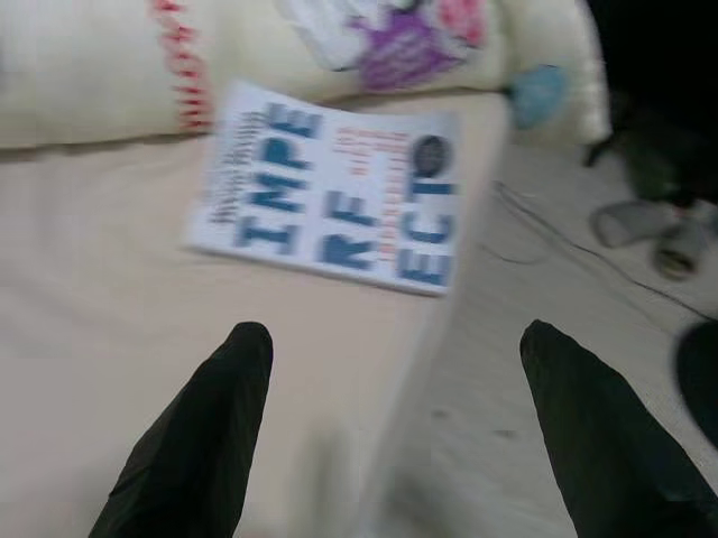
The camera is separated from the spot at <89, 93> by 13.1 in.
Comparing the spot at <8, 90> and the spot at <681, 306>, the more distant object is the spot at <681, 306>.
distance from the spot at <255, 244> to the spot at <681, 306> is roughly 41.3 in
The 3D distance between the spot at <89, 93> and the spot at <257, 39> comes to 5.4 in.
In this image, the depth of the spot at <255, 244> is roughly 13.5 in.
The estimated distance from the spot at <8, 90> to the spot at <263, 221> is 7.4 in.
